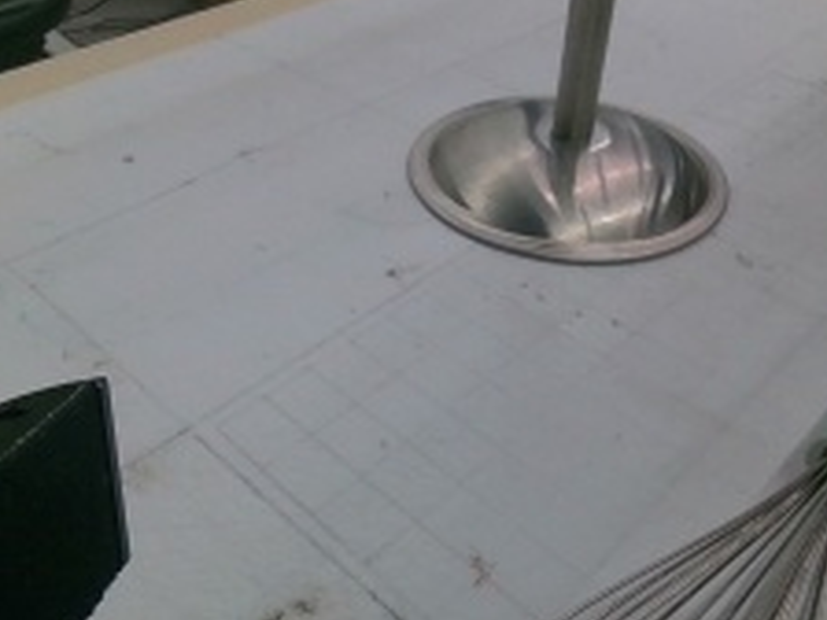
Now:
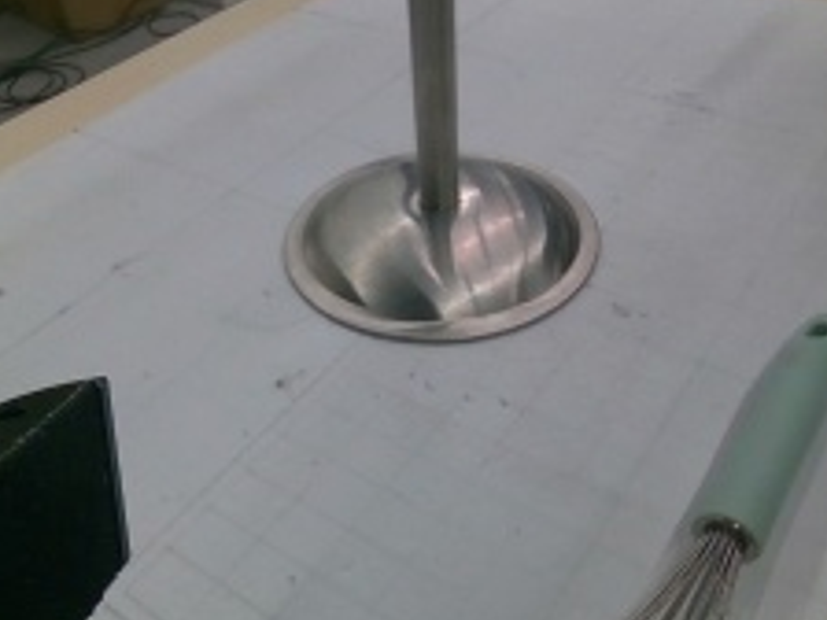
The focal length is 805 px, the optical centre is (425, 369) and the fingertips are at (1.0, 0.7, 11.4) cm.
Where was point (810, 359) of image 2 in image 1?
out of view
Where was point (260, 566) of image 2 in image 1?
[353, 427]
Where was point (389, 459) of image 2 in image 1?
[494, 355]
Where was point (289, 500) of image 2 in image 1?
[390, 374]
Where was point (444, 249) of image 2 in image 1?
[567, 180]
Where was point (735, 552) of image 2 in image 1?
out of view
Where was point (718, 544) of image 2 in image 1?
out of view
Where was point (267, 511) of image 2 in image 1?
[367, 380]
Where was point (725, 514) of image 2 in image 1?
out of view
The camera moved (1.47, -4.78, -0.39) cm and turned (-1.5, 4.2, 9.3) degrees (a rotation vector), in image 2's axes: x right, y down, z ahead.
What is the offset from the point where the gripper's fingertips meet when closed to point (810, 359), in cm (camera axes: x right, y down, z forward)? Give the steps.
In image 1: out of view, so can't triangulate
Estimated depth: about 29.0 cm
Right of the camera = (x - centre x) * depth / focal length = (810 - 425) * 29.0 / 805 = 13.9 cm
Down from the camera = (y - centre y) * depth / focal length = (359 - 369) * 29.0 / 805 = -0.4 cm
Offset = (right, down, depth) - fingertips = (13.9, -0.4, 29.0) - (1.0, 0.7, 11.4) = (12.9, -1.1, 17.6) cm
Between the fingers? no
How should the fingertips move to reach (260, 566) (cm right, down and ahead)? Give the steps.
In image 1: (353, 427)
Lens distortion: small
With the camera's turn undone = (353, 427) rotated by (1.5, -4.2, -9.3) degrees = (302, 422)
Shift in y = 422 - 566 = -144 px
Pixels from centre = 422 - 369 = 53 px
Depth = (focal length * move down - pixels from centre * move ahead) / shift = (805 * (-4.78) - 53 * (-0.39)) / (-144) = (-3847.9 - (-20.67)) / (-144) = -3827.23 / (-144) = 26.6 cm
Right of the camera = (x - centre x) * depth / focal length = (260 - 425) * 26.6 / 805 = -5.5 cm
Down from the camera = (y - centre y) * depth / focal length = (566 - 369) * 26.6 / 805 = 6.5 cm
Offset = (right, down, depth) - fingertips = (-5.5, 6.5, 26.6) - (1.0, 0.7, 11.4) = (-6.5, 5.8, 15.2) cm
Between the fingers? no
